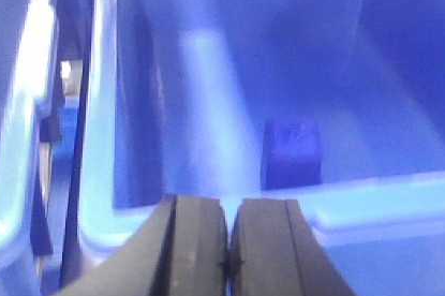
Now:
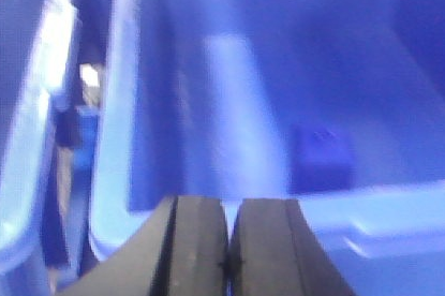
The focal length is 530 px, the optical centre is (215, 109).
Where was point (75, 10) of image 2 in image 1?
[53, 11]
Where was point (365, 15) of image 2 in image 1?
[335, 13]
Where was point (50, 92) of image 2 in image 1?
[34, 96]
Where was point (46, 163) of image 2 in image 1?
[33, 164]
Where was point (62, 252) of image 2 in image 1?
[49, 247]
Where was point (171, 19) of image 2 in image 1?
[148, 19]
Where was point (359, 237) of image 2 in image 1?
[328, 228]
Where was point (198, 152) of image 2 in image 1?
[177, 148]
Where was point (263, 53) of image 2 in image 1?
[238, 50]
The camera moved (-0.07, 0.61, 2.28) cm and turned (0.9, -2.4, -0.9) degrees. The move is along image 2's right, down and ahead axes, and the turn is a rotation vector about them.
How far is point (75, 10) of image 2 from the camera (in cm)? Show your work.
Same point in image 1: (53, 11)
Lens distortion: small
Without the rotation = (53, 11) rotated by (-0.9, 2.4, 0.9) degrees = (79, 18)
Disparity in y = 18 − 10 = 8 px, too small to triangulate
Depth ≈ 42.1 cm
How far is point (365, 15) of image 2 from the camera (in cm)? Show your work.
Same point in image 1: (335, 13)
Lens distortion: small
Without the rotation = (335, 13) rotated by (-0.9, 2.4, 0.9) degrees = (360, 23)
Disparity in y = 23 − 15 = 8 px, too small to triangulate
Depth ≈ 69.7 cm
